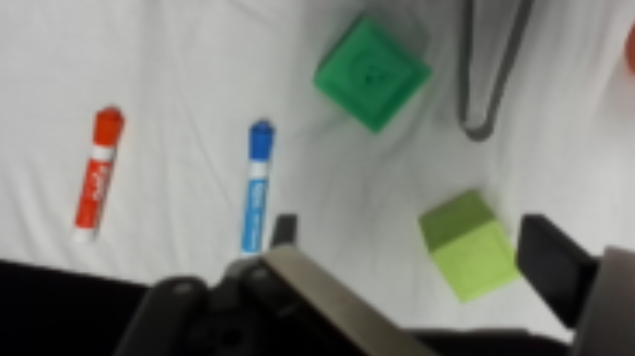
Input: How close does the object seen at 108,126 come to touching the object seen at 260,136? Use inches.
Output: 4.0
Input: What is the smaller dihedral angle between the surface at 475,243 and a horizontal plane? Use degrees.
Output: 3
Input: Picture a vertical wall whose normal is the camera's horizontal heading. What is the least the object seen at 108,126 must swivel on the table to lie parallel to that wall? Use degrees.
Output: 70
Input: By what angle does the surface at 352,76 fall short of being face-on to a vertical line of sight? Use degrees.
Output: 8
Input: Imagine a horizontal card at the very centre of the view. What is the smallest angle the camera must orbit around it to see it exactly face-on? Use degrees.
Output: 22
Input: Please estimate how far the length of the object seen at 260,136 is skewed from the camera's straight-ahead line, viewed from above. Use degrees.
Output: 3
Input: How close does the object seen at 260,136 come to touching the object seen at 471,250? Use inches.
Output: 5.1
